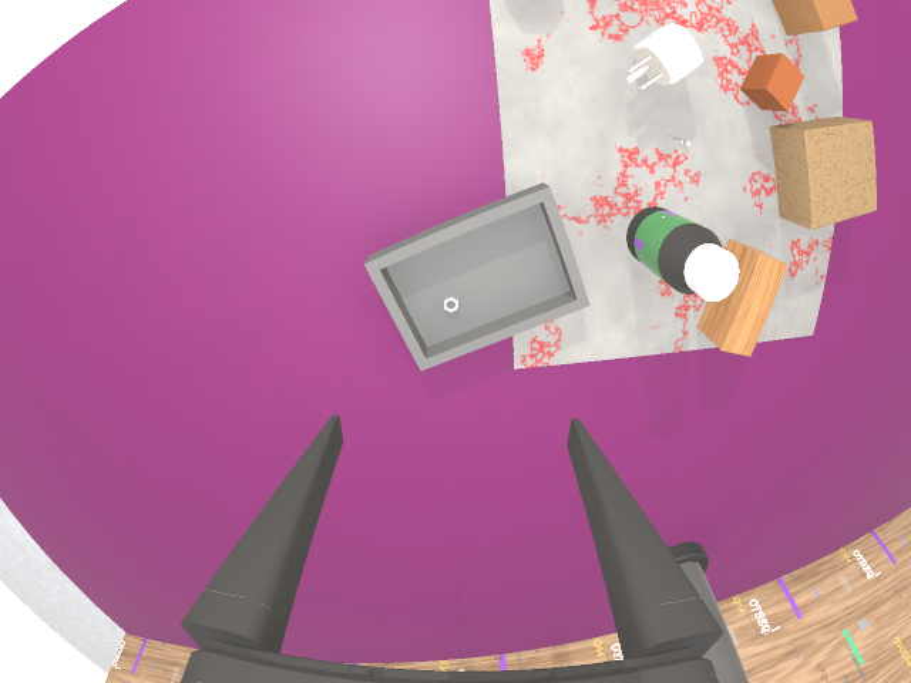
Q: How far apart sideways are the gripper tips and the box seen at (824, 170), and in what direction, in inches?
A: right by 10.2
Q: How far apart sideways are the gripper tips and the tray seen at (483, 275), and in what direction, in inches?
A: right by 0.7
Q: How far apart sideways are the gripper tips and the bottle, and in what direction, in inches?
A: right by 5.0
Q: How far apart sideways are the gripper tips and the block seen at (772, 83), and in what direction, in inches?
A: right by 8.2
